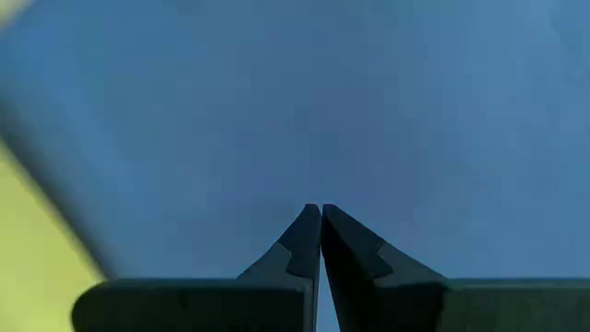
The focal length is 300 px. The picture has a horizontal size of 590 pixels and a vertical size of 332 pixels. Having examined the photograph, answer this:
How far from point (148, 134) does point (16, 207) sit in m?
0.09

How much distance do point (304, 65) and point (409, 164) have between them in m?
0.05

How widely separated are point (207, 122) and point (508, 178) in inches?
4.40

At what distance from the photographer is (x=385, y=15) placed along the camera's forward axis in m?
0.10

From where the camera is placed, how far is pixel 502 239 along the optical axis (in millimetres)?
110

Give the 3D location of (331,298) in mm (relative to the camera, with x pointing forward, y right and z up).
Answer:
(131, 16, -58)

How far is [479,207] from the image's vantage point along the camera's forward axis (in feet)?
0.36

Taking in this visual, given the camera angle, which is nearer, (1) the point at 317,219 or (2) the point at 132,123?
(1) the point at 317,219

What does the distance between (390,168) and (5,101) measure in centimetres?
16.5

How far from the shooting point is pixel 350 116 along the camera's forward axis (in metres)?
0.11

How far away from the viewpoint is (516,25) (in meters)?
0.09

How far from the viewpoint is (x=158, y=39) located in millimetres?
111

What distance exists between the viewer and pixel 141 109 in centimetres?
12.0

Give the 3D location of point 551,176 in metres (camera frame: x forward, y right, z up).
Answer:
(0.102, 0.088, -0.003)

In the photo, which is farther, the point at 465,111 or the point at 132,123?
the point at 132,123

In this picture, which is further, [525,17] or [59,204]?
[59,204]

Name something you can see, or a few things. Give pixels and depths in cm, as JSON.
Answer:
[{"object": "blue sheet", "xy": [303, 100], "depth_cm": 10.8}]

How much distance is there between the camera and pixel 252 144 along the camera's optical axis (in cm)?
11.6
